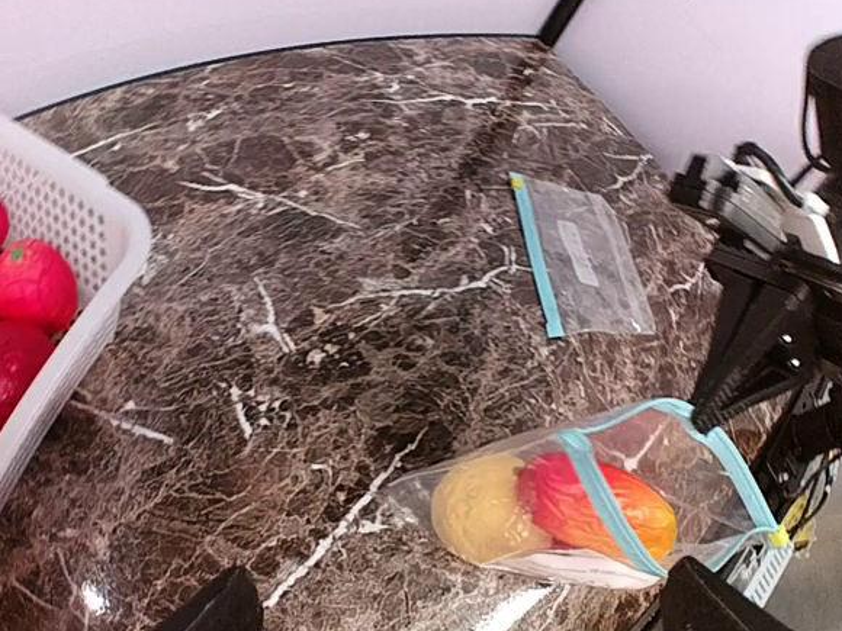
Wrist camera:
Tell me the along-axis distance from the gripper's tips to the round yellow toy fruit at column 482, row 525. 138 millimetres
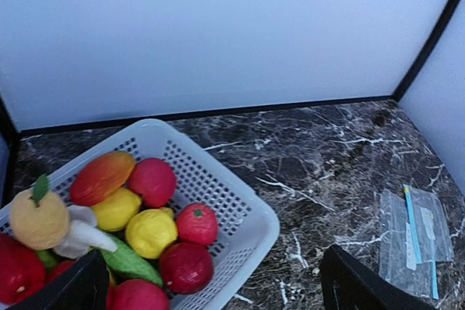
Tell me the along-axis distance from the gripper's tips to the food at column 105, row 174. 210 millimetres
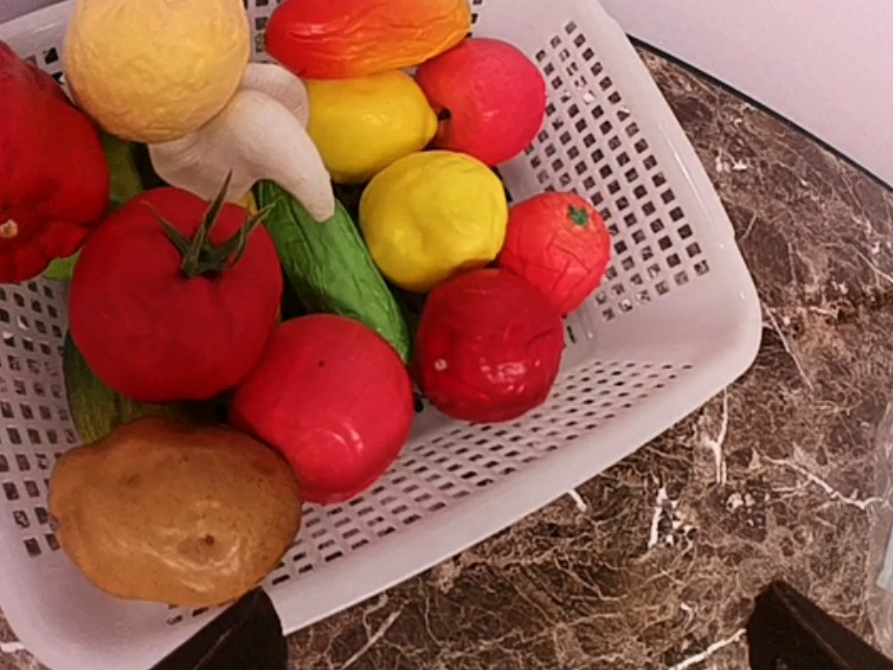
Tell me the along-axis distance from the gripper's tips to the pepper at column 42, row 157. 81 millimetres
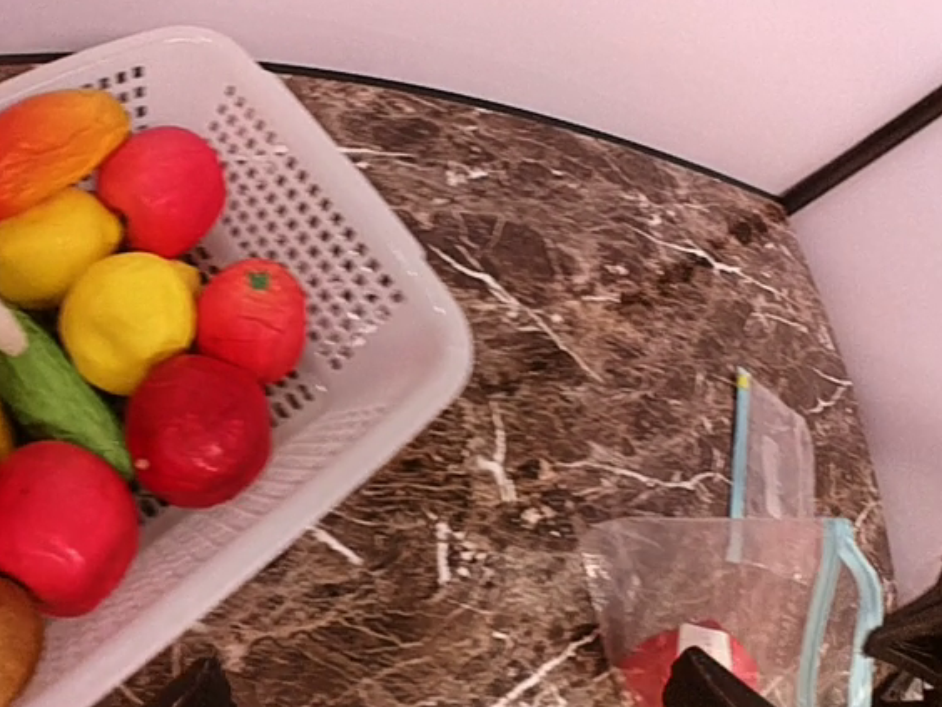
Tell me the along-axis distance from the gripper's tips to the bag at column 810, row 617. 90 millimetres
